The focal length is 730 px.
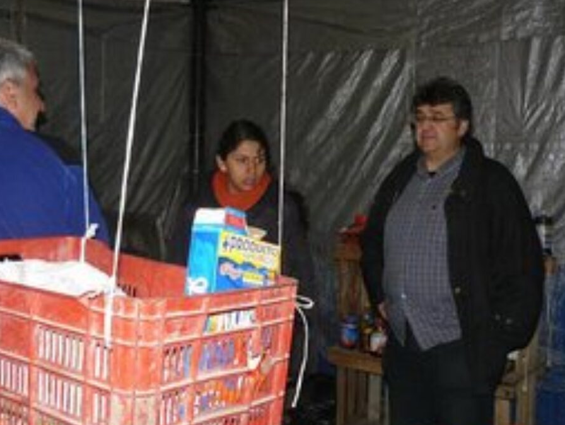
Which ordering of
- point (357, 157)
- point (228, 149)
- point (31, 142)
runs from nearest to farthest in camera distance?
point (31, 142)
point (228, 149)
point (357, 157)

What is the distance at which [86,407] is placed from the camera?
0.78 metres

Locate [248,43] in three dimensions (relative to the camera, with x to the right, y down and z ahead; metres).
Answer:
(-0.20, -0.99, 4.28)

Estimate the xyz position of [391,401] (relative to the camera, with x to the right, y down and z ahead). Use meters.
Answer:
(0.34, 0.60, 2.32)

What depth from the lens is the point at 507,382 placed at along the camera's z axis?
10.0 feet

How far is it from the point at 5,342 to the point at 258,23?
3.59 m

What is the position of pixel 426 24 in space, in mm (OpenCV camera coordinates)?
(705, -918, 3605)

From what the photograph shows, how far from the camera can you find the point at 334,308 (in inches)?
156

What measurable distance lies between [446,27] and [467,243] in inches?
70.8

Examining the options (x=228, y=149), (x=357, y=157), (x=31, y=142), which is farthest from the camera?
(x=357, y=157)

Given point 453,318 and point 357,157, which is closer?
point 453,318

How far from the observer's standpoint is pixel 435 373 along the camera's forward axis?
2133 millimetres

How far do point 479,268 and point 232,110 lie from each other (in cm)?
259

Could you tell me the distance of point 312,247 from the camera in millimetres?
4041

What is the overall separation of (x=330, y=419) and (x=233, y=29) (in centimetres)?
228

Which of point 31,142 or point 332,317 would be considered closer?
point 31,142

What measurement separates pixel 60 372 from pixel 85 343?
67 millimetres

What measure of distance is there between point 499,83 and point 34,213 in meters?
2.65

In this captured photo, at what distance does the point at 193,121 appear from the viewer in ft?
14.7

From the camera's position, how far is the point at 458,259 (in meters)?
2.05

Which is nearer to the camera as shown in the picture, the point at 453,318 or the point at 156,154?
the point at 453,318

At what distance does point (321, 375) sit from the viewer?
12.9 feet

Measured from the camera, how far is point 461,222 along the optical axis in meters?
2.06
